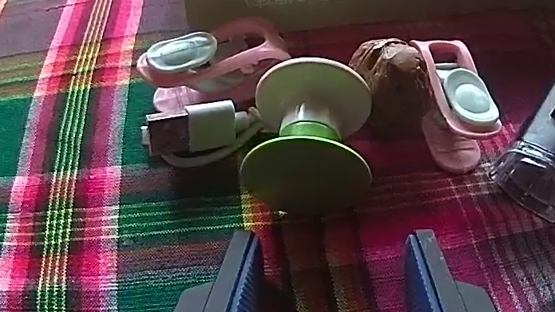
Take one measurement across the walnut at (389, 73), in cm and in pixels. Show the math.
Real size ≈ 3.2 cm
Edges: (379, 39), (408, 136)
Size in the image = √((408 − 379)² + (136 − 39)²) = 101 px
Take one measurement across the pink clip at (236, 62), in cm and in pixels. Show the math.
Real size ≈ 4.2 cm
Edges: (156, 85), (286, 49)
Size in the image = √((286 − 156)² + (85 − 49)²) = 135 px
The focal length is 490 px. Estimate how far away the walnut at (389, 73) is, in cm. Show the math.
Depth = focal length × real size ÷ size in the image = 490 × 3.2 ÷ 101 = 15.5 cm
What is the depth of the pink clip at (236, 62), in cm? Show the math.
Depth = focal length × real size ÷ size in the image = 490 × 4.2 ÷ 135 = 15.2 cm
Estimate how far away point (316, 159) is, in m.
0.120
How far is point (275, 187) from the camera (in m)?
0.128
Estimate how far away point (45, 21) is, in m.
0.189
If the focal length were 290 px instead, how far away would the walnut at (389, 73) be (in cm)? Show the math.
Depth = focal length × real size ÷ size in the image = 290 × 3.2 ÷ 101 = 9.2 cm
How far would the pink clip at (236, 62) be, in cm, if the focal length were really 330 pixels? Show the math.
Depth = focal length × real size ÷ size in the image = 330 × 4.2 ÷ 135 = 10.3 cm
